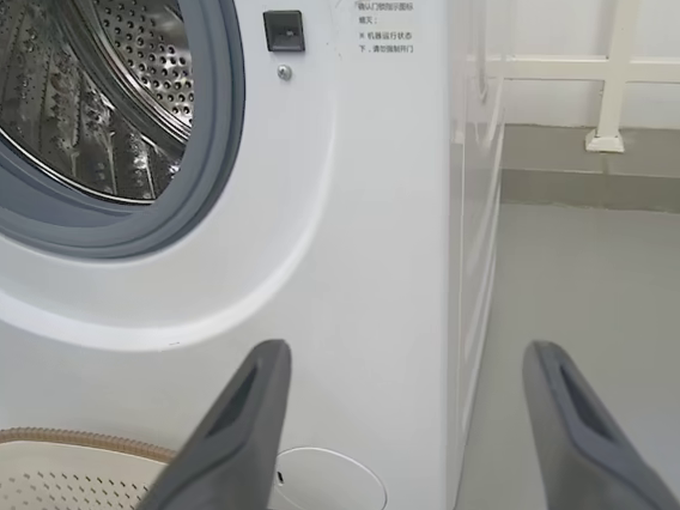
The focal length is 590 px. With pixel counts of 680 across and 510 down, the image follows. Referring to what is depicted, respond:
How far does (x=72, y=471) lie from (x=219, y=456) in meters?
0.547

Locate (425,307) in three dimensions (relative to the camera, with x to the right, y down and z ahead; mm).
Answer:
(54, 33, 370)

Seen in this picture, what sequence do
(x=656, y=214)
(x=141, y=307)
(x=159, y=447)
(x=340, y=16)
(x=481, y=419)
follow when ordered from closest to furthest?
(x=340, y=16)
(x=141, y=307)
(x=159, y=447)
(x=481, y=419)
(x=656, y=214)

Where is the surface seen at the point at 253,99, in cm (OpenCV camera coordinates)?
(-5.0, -9.1, 35.2)

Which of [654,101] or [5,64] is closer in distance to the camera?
[5,64]

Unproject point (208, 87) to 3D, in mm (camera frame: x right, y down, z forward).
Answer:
(-76, -97, 350)

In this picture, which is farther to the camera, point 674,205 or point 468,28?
point 674,205

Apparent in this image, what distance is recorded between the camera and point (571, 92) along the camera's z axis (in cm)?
111.8

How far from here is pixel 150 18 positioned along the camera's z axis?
70.7cm

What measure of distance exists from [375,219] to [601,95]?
34.43 inches

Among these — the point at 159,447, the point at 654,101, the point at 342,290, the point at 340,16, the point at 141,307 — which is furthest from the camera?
the point at 654,101

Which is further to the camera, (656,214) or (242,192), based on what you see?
(656,214)

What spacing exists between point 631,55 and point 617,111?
0.100 m

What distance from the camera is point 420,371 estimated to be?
40.2cm

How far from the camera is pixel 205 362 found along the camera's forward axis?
1.534 feet

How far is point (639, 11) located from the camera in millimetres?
999

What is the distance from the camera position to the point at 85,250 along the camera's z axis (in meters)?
0.468

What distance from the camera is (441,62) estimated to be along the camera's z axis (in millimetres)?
289

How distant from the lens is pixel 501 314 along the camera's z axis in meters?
0.818

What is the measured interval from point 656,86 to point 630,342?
646mm

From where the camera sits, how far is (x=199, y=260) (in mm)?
437

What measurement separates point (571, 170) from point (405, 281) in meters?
0.796

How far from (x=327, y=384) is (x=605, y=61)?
0.847 m
